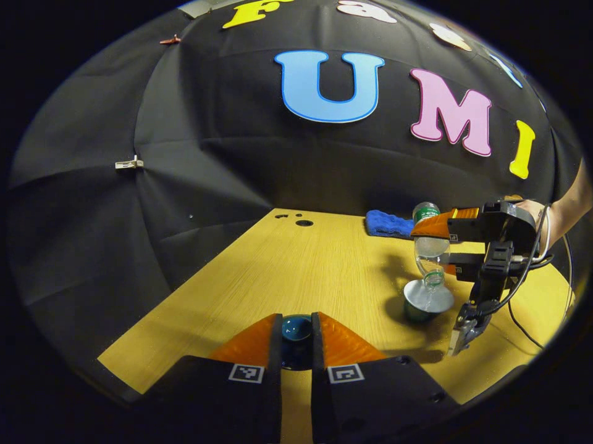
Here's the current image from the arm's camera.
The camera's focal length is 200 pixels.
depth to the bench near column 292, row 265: 14.6 inches
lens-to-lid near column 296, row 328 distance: 4.4 inches
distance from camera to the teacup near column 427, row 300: 7.8 inches
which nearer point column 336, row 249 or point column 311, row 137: Point column 336, row 249
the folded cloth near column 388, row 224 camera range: 21.7 inches
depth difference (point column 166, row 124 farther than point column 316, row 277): 5.6 inches
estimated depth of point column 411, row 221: 23.4 inches
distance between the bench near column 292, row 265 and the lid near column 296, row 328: 10.2 inches
